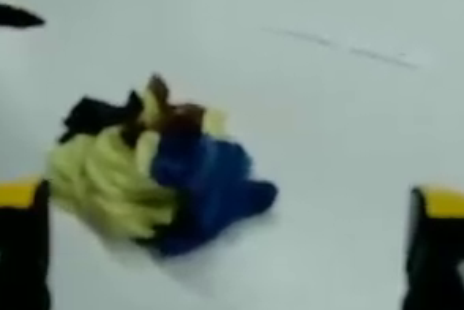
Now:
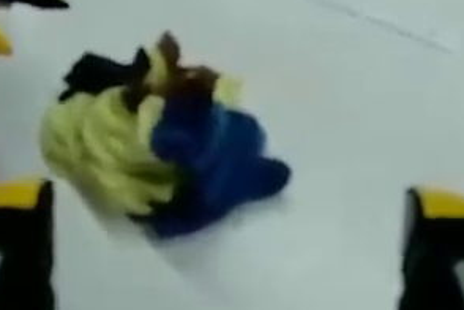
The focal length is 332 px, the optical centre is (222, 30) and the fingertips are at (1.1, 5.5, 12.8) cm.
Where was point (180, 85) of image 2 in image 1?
[172, 121]
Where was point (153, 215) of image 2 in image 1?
[157, 238]
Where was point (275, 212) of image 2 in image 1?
[267, 227]
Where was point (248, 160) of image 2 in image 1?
[237, 184]
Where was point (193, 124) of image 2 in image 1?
[184, 155]
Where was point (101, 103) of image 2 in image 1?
[101, 142]
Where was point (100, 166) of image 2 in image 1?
[105, 197]
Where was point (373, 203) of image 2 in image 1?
[357, 212]
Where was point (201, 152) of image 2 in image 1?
[194, 179]
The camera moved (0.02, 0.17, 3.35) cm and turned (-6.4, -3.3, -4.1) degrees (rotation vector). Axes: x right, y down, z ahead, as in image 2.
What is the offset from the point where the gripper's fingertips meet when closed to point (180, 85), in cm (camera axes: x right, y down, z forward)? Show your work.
Match in image 1: (172, 121)
Lens distortion: small
Corrected for the turn = (172, 121) rotated by (6.4, 3.3, 4.1) degrees = (187, 79)
Parallax in x = 187 - 180 = 7 px, too small to triangulate
Estimated depth ≈ 25.1 cm
Right of the camera = (x - centre x) · depth / focal length = (180 - 222) · 25.1 / 332 = -3.2 cm
Down from the camera = (y - centre y) · depth / focal length = (85 - 30) · 25.1 / 332 = 4.2 cm
From the fingertips = (right, down, depth) - fingertips = (-3.2, 4.2, 25.1) - (1.1, 5.5, 12.8) = (-4.3, -1.3, 12.3) cm
Is that point where the fingertips would close? no
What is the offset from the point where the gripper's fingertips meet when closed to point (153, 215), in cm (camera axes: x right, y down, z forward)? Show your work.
Match in image 1: (157, 238)
Lens distortion: too large to triangulate
Estimated depth ≈ 21.3 cm
Right of the camera ≈ -5.0 cm
Down from the camera ≈ 13.6 cm
From the fingertips = (right, down, depth) - fingertips = (-5.0, 13.6, 21.3) - (1.1, 5.5, 12.8) = (-6.1, 8.1, 8.5) cm
Is that point where the fingertips would close? no
